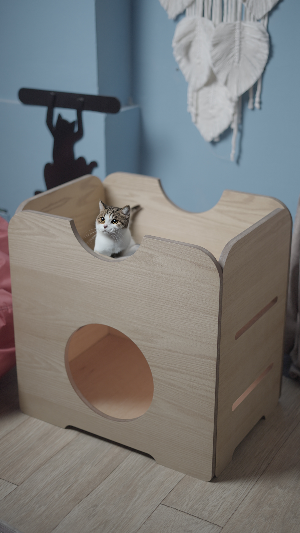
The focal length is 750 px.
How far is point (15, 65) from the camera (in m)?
2.84
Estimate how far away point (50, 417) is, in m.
2.09
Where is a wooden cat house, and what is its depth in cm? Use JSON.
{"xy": [152, 317], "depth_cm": 181.9}
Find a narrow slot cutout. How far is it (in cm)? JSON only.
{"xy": [251, 387], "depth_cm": 200.6}
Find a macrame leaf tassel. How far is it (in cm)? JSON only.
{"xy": [239, 54], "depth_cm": 240.8}
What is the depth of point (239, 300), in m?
1.81
